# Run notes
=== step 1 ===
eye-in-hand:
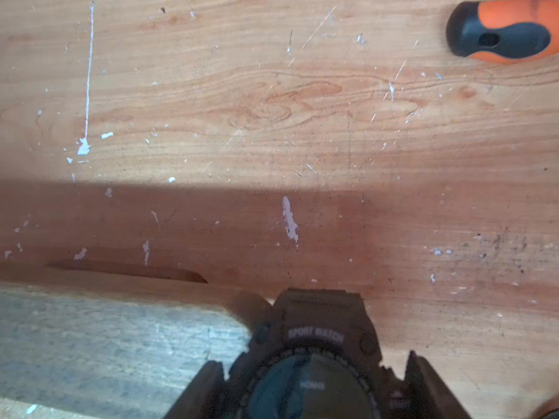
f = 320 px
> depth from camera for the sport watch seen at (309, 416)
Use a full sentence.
By my estimate, the sport watch seen at (309, 416) is 0.074m from the camera.
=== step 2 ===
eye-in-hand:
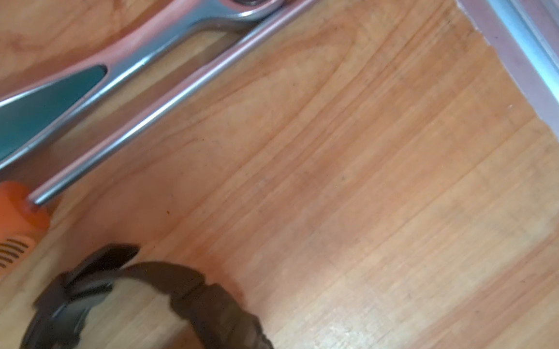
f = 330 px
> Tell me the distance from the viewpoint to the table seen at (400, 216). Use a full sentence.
The table seen at (400, 216) sits 0.137m from the camera.
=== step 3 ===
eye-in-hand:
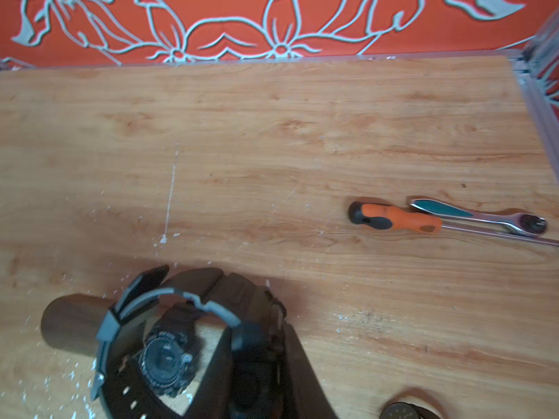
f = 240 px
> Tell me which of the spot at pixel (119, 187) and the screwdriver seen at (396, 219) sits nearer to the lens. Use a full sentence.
Of the spot at pixel (119, 187) and the screwdriver seen at (396, 219), nearest the camera position is the screwdriver seen at (396, 219).
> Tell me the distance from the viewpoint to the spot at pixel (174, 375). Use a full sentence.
The depth of the spot at pixel (174, 375) is 0.197m.
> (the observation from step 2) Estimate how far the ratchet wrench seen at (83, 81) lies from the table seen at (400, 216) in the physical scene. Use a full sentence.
Between the table seen at (400, 216) and the ratchet wrench seen at (83, 81), the distance is 0.128m.
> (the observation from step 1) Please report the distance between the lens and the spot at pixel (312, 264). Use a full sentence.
Measured from the camera, the spot at pixel (312, 264) is 0.201m away.
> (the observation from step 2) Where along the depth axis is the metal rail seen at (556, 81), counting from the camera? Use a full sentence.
The z-distance from the camera to the metal rail seen at (556, 81) is 0.172m.
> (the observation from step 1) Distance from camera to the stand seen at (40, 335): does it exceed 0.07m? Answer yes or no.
yes
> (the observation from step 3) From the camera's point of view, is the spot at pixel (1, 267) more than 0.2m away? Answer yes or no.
yes
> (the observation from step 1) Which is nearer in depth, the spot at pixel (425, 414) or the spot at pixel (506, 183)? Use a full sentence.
Of the spot at pixel (425, 414) and the spot at pixel (506, 183), the lower depth value goes to the spot at pixel (425, 414).
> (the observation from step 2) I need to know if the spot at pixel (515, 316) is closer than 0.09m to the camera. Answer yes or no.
no
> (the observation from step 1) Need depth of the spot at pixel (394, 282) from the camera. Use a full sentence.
Along the camera's viewing axis, the spot at pixel (394, 282) is 0.185m out.
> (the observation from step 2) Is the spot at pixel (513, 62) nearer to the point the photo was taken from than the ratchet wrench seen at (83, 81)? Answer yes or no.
no
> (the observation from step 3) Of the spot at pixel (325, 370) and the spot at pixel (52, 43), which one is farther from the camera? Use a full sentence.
As for the spot at pixel (52, 43) and the spot at pixel (325, 370), the farther away is the spot at pixel (52, 43).
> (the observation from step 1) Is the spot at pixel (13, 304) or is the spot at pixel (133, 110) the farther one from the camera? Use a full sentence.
Checking the spot at pixel (13, 304) against the spot at pixel (133, 110), the farther from the camera turns out to be the spot at pixel (133, 110).
